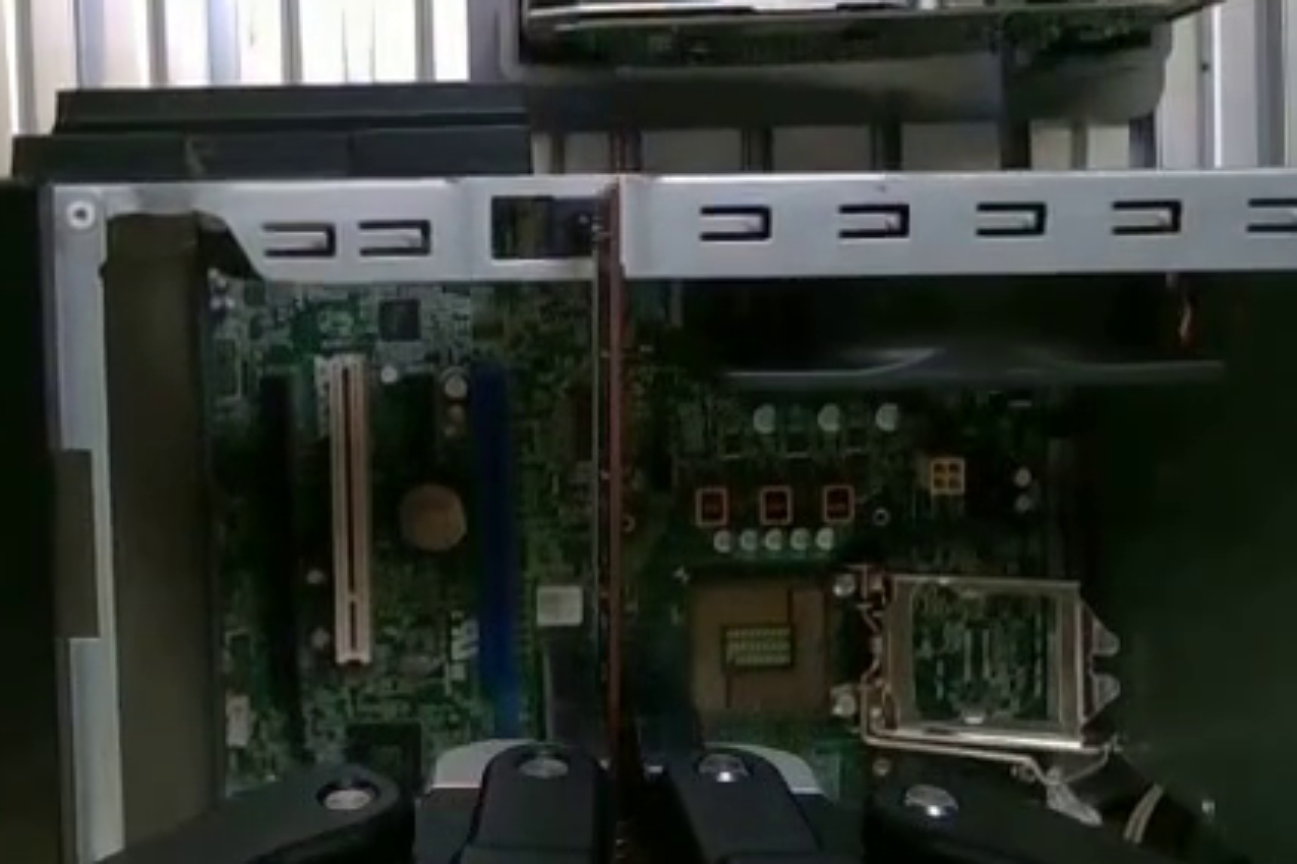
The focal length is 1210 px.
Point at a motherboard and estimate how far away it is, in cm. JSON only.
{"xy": [840, 584], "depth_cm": 35.2}
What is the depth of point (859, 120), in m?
0.361
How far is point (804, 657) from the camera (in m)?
0.352
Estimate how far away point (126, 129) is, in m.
0.221
